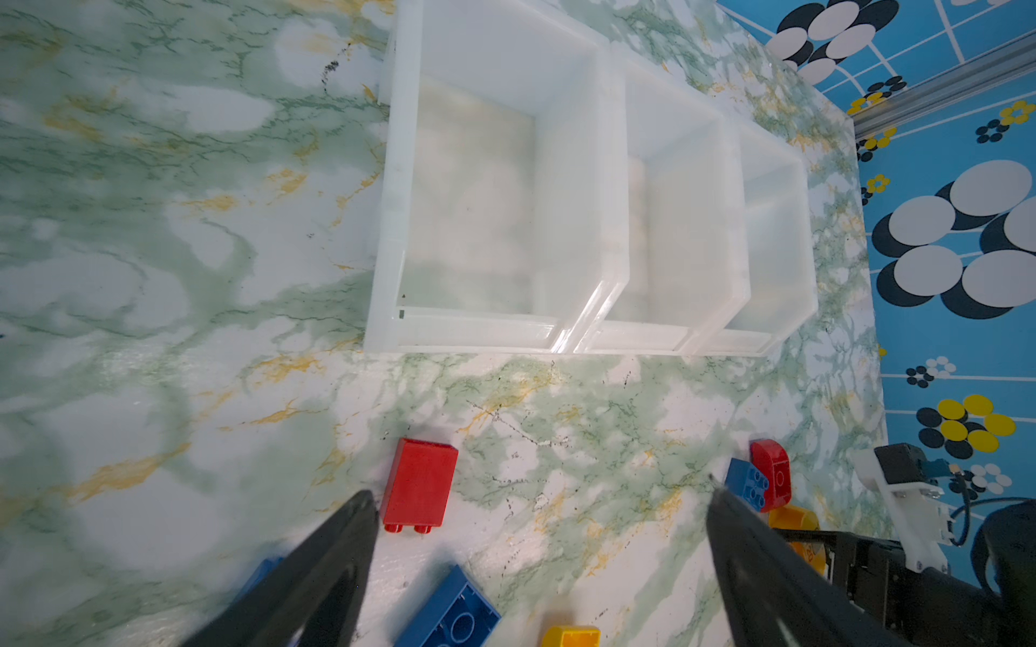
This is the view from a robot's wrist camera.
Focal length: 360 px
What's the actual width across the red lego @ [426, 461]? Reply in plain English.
To grasp the red lego @ [426, 461], the gripper must open about 3 centimeters.
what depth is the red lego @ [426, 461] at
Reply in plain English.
The camera is separated from the red lego @ [426, 461] by 20 centimeters.
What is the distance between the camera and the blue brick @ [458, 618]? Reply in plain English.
The blue brick @ [458, 618] sits 20 centimeters from the camera.
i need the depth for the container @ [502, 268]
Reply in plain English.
The range from the camera to the container @ [502, 268] is 25 centimeters.
